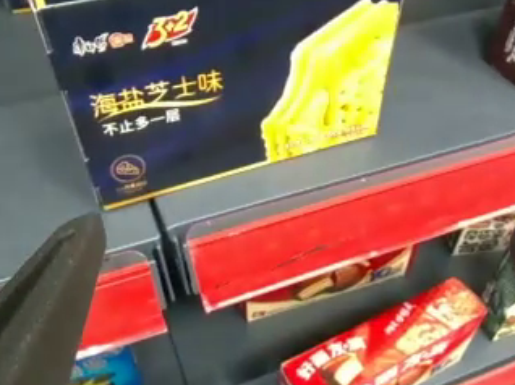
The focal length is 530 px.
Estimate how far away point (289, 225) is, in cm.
24.3
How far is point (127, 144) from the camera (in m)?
0.217
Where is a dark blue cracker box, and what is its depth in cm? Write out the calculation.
Pixel: (221, 52)
Edges: (63, 91), (399, 8)
Size in the image = sqrt((399 - 63)^2 + (91 - 8)^2) = 346 px
Physical size: about 14.0 cm
Depth = focal length * physical size / size in the image = 530 * 14.0 / 346 = 21.4 cm
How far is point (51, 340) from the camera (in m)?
0.092
